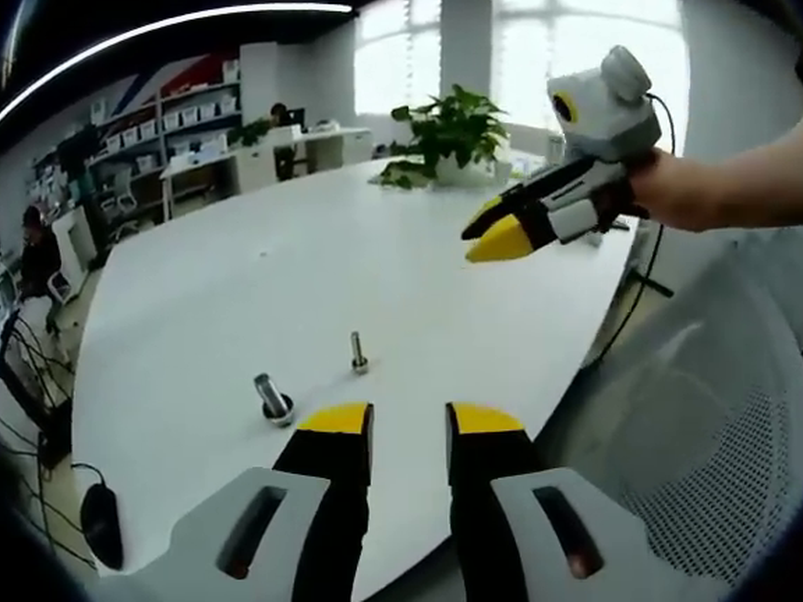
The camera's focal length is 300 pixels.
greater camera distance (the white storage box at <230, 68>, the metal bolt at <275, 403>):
white storage box
